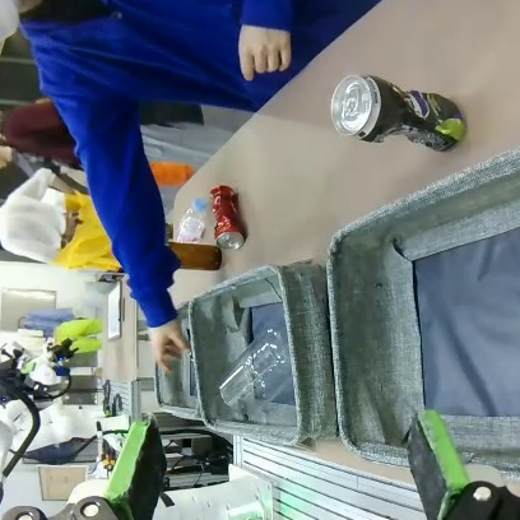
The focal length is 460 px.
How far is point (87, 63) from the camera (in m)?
0.607
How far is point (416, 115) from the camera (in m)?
0.380
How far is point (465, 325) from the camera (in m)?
0.405
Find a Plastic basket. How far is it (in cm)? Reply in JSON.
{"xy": [311, 347], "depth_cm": 52.9}
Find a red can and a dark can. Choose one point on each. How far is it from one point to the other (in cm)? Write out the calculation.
Red can: at (228, 218), depth: about 84.3 cm
Dark can: at (388, 112), depth: about 35.7 cm
Difference across the image: about 17.9 cm
Depth difference = 84.3 - 35.7 = 48.6 cm
Straight-line distance = sqrt(difference across the image^2 + depth difference^2) = sqrt(17.9^2 + 48.6^2) = 51.8 cm
